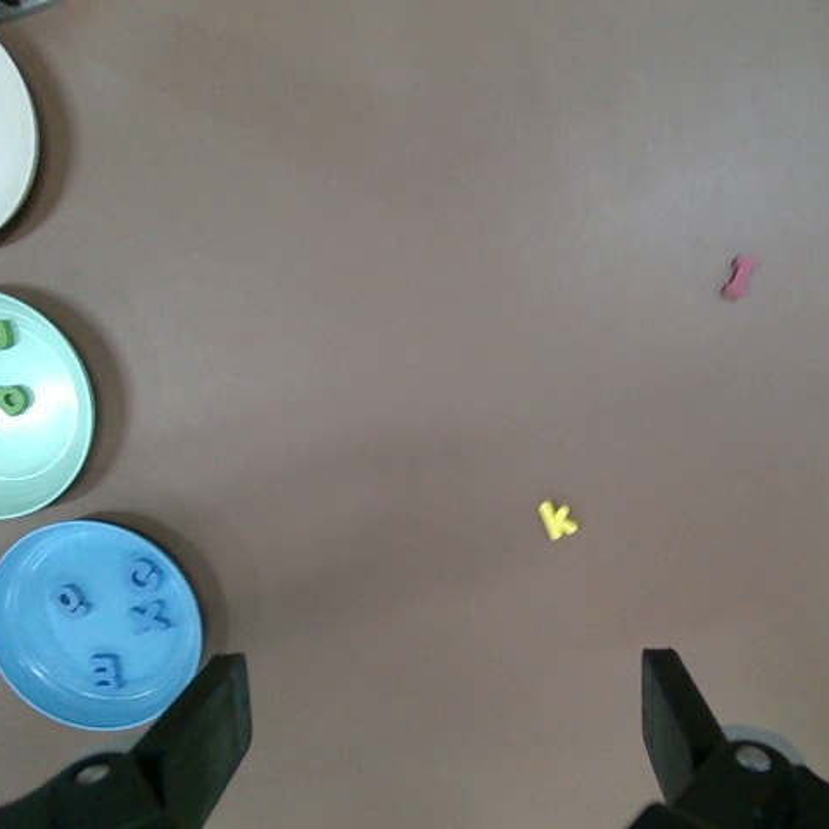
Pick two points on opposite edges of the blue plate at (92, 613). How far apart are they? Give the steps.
True size ≈ 18.5 cm
Edge pixels: (20, 696), (163, 553)
Apparent size = √((163 − 20)² + (696 − 553)²) = 202 px
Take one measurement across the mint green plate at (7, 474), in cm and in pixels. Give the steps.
True size ≈ 18.4 cm
Edge pixels: (14, 299), (14, 517)
Apparent size = 517 − 299 = 218 px
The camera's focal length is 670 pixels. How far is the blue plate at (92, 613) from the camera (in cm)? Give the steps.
Distance from the camera = focal length × true size / apparent size = 670 × 18.5 / 202 = 61.4 cm
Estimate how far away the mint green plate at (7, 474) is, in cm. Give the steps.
Distance from the camera = focal length × true size / apparent size = 670 × 18.4 / 218 = 56.6 cm
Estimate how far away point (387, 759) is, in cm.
61.5
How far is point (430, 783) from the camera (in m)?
0.62
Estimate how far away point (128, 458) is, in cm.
58.1
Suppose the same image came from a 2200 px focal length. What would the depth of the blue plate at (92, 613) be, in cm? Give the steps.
Distance from the camera = focal length × true size / apparent size = 2200 × 18.5 / 202 = 201.5 cm
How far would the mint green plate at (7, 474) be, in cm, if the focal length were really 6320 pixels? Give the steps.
Distance from the camera = focal length × true size / apparent size = 6320 × 18.4 / 218 = 533.4 cm
